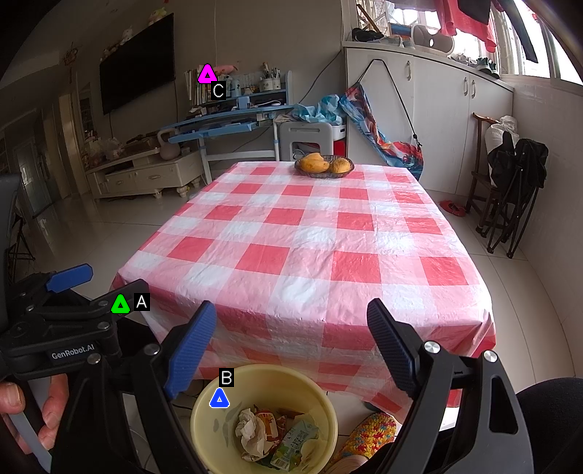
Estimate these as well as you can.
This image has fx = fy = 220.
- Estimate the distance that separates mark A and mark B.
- roughly 296 mm
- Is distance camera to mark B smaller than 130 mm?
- no
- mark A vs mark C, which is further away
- mark C
